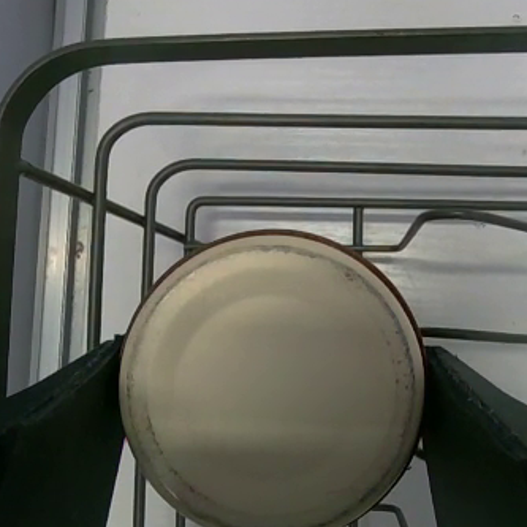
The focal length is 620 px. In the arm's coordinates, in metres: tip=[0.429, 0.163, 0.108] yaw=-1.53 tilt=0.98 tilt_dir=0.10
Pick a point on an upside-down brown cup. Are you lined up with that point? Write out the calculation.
Upside-down brown cup: pixel (268, 383)
Spot straight below the gripper: (275, 357)
Error right in the picture ≈ 0.003 m
Error up in the picture ≈ -0.004 m
Picture right, in the arm's axes = (cos(yaw), sin(yaw)) = (cos(-1.53), sin(-1.53)) = (0.041, -0.999)
Picture up, in the arm's axes = (-sin(yaw), cos(yaw)) = (0.999, 0.041)
Move = error right × picture right + error up × picture up = 0.003 × (0.041, -0.999) + (-0.004) × (0.999, 0.041) = (-0.004, -0.003) m
New position = tip + move = (0.429, 0.163) + (-0.004, -0.003) = (0.425, 0.160) m
Length of the move = √((-0.004)² + (-0.003)²) = 0.005 m
Lined up (within 0.02 m)? 0.005 < 0.02, so yes
